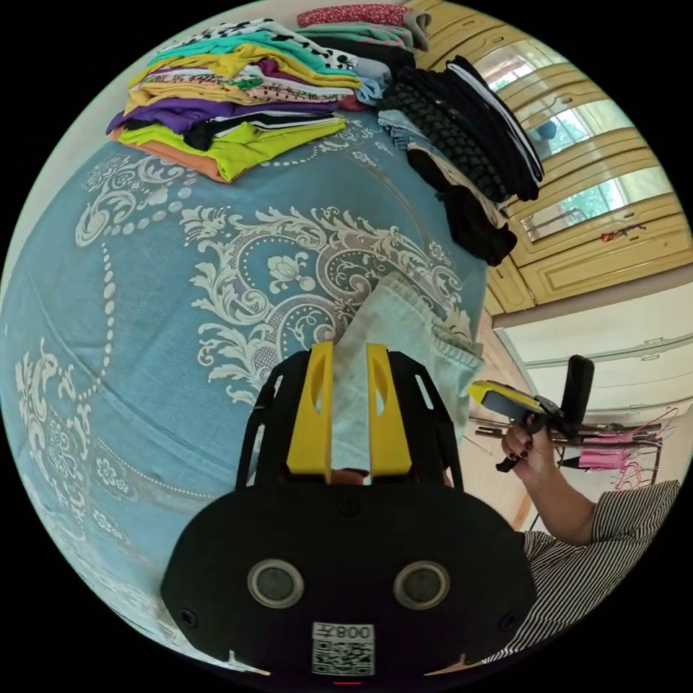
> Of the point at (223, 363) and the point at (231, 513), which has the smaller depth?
It looks like the point at (231, 513) is nearer.
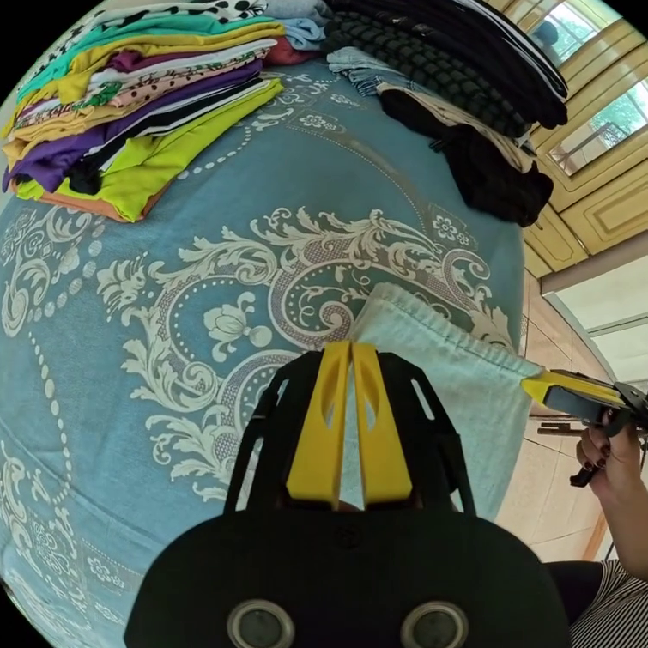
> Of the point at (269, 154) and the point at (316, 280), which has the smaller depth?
It looks like the point at (316, 280) is nearer.
